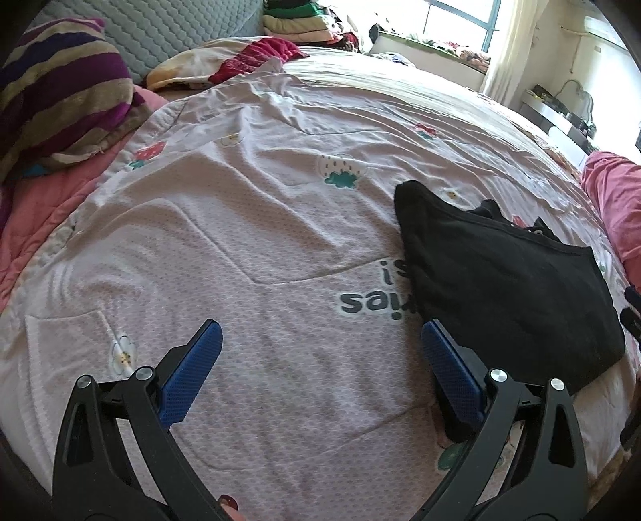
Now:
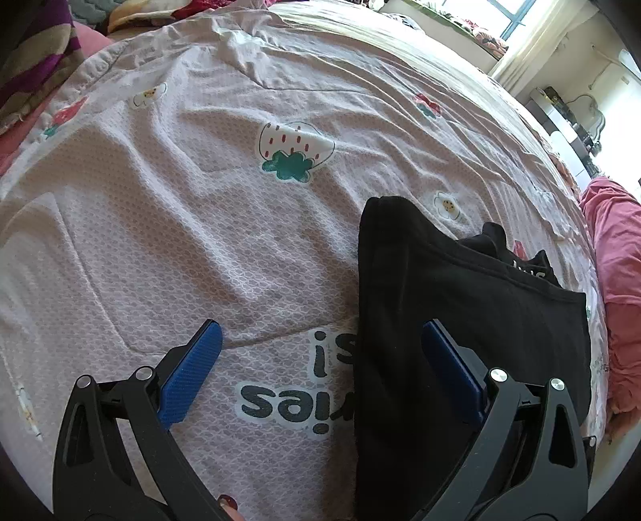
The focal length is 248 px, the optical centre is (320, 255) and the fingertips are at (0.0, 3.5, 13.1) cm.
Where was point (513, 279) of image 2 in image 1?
[510, 232]
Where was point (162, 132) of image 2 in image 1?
[251, 162]
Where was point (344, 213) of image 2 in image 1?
[382, 201]
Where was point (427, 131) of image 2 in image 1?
[428, 149]
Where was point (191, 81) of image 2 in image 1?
[254, 131]
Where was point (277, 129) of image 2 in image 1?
[329, 158]
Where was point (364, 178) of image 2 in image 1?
[390, 182]
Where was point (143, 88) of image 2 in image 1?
[222, 135]
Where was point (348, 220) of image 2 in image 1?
[386, 205]
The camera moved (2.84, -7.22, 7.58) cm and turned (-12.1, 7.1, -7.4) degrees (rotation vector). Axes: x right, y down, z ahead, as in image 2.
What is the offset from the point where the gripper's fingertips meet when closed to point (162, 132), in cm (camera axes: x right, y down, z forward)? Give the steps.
Same point in image 1: (251, 162)
Lens distortion: too large to triangulate
Depth ≈ 13.8 cm
Right of the camera ≈ -11.6 cm
Down from the camera ≈ -9.0 cm
Offset = (right, down, depth) - fingertips = (-11.6, -9.0, 13.8) - (0.0, 3.5, 13.1) = (-11.6, -12.5, 0.7) cm
Would closing now pinch that exact spot? no
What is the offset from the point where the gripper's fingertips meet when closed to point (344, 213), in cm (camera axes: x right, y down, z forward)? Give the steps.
Same point in image 1: (382, 201)
Lens distortion: small
Without the rotation = (382, 201) rotated by (12.1, -7.1, 7.4) degrees = (363, 152)
Shift in y = 152 - 213 = -61 px
Pixels from centre = 152 - 255 = -103 px
Depth = (focal length × move down - pixels from centre × move ahead) / shift = (248 × (-7.22) - (-103) × 7.58) / (-61) = (-1790.56 - (-780.74)) / (-61) = -1009.82 / (-61) = 16.6 cm
Right of the camera = (x - centre x) × depth / focal length = (344 - 320) × 16.6 / 248 = 1.6 cm
Down from the camera = (y - centre y) × depth / focal length = (213 - 255) × 16.6 / 248 = -2.8 cm
Offset = (right, down, depth) - fingertips = (1.6, -2.8, 16.6) - (0.0, 3.5, 13.1) = (1.6, -6.3, 3.5) cm
Would closing now pinch that exact spot? no
